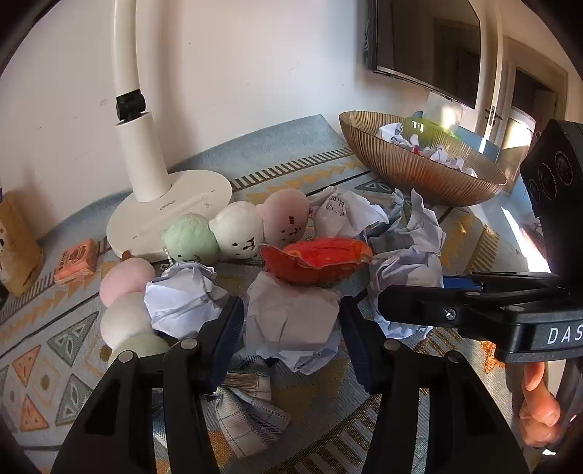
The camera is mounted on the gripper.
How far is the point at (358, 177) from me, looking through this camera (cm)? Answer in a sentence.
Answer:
The camera is separated from the point at (358, 177) by 29.5 centimetres.
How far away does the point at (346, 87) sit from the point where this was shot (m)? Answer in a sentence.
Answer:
The point at (346, 87) is at a depth of 0.383 metres.
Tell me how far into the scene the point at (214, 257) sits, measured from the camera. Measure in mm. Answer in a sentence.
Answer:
The point at (214, 257) lies at roughly 163 millimetres from the camera.
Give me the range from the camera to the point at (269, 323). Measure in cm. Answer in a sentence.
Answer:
The point at (269, 323) is at a depth of 9.3 centimetres.
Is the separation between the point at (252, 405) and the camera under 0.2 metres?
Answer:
yes
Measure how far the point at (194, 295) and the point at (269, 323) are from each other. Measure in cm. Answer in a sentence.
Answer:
The 3D distance between the point at (194, 295) and the point at (269, 323) comes to 4.8 centimetres.
